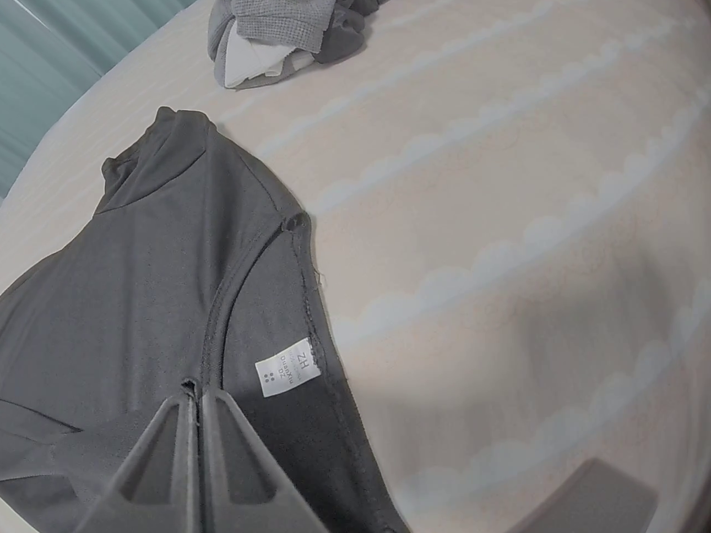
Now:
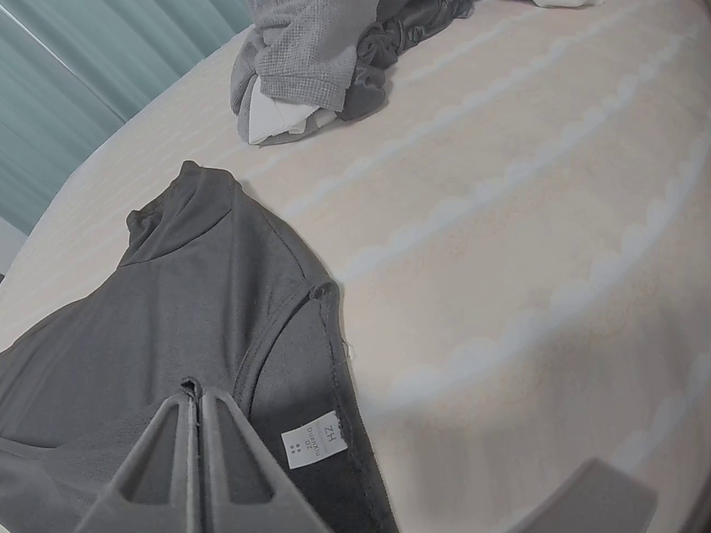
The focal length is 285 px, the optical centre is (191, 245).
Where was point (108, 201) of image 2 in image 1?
[85, 153]
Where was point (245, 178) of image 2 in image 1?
[221, 120]
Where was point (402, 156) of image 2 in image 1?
[378, 96]
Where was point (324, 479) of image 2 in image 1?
[297, 407]
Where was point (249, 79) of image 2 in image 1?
[227, 23]
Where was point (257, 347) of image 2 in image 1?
[230, 279]
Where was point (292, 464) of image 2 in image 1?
[266, 393]
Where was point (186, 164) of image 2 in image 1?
[162, 110]
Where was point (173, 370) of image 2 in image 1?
[149, 308]
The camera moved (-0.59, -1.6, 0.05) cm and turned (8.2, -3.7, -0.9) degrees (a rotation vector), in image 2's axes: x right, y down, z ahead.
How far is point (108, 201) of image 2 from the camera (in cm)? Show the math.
In image 1: (85, 153)
Lens distortion: small
Without the rotation = (85, 153) rotated by (-8.2, 3.7, 0.9) degrees = (110, 196)
Parallax in y = 196 − 201 = -5 px, too small to triangulate
Depth ≈ 60.8 cm
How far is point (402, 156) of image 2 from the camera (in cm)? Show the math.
In image 1: (378, 96)
Lens distortion: too large to triangulate
Depth ≈ 17.4 cm
